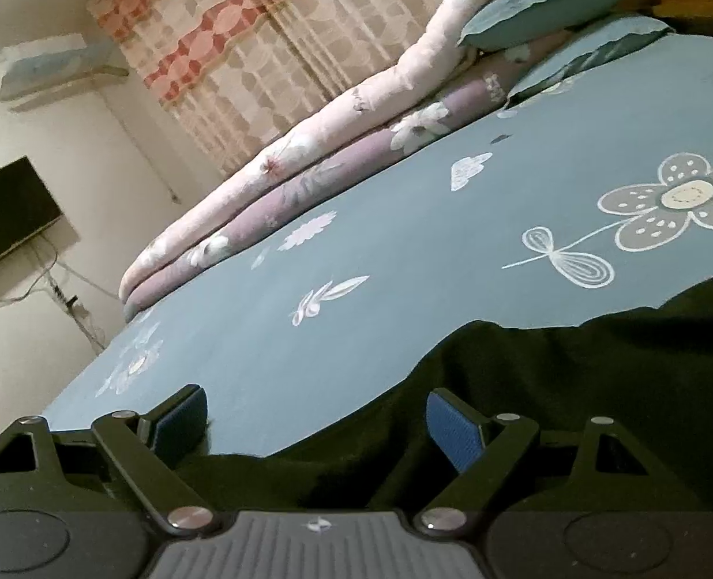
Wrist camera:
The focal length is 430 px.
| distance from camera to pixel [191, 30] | 2.23 m |
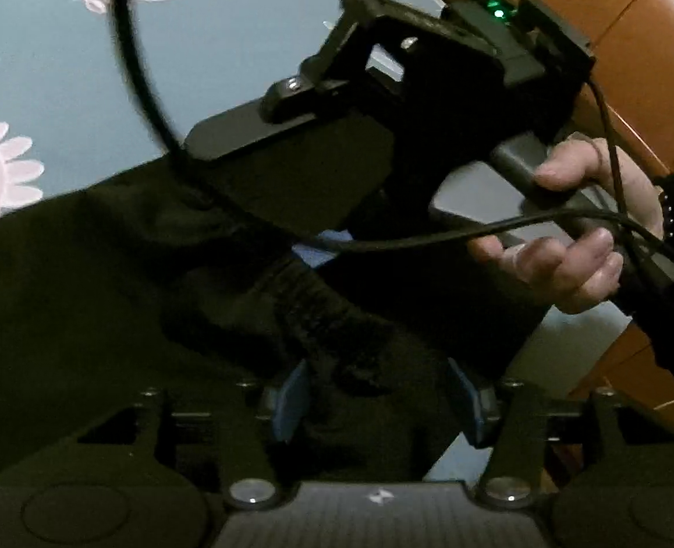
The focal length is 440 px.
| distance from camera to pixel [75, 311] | 0.17 m |
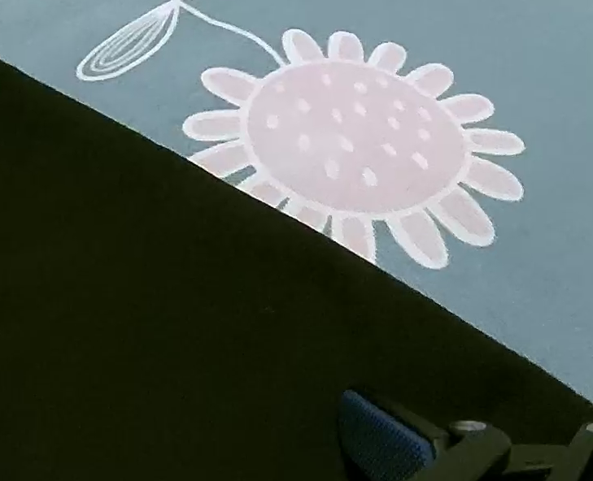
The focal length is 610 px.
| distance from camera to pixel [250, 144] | 0.24 m |
